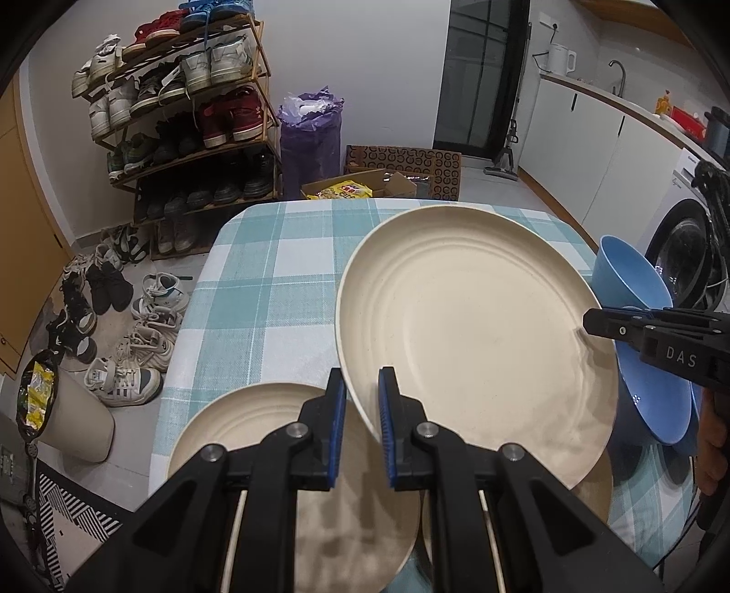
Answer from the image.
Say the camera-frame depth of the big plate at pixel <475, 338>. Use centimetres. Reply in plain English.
From the viewpoint of this photo, the big plate at pixel <475, 338> is 15.8 cm away.
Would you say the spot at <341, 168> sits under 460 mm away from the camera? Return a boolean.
false
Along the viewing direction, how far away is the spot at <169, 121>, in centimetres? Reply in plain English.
The depth of the spot at <169, 121> is 66.3 cm.
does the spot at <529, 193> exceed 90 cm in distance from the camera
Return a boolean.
true
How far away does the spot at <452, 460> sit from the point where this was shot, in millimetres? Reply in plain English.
From the lens, the spot at <452, 460> is about 63 mm away.
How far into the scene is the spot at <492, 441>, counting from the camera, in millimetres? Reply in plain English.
In this image, the depth of the spot at <492, 441> is roughly 124 mm.
